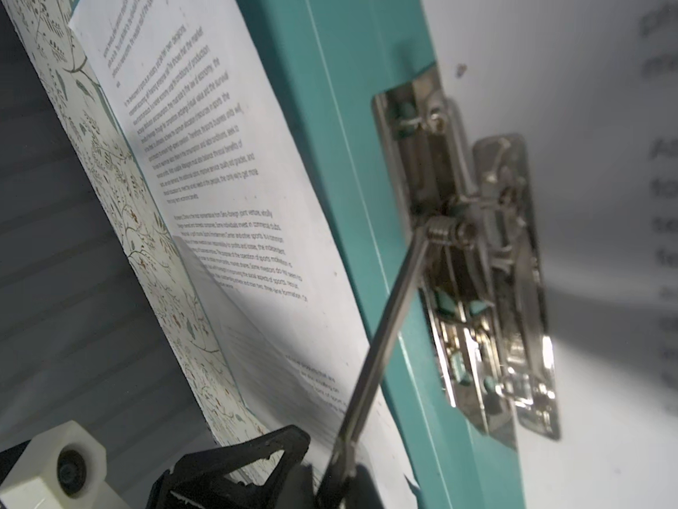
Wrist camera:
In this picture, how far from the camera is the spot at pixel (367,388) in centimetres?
9.1
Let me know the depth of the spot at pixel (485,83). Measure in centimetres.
7.4
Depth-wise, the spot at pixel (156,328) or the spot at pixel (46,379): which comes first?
spot at pixel (46,379)
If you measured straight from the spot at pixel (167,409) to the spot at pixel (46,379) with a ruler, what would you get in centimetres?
17.7
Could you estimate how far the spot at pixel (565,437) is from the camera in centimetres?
9.5
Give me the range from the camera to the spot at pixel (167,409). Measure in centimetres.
62.4
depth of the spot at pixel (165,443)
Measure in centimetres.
62.8
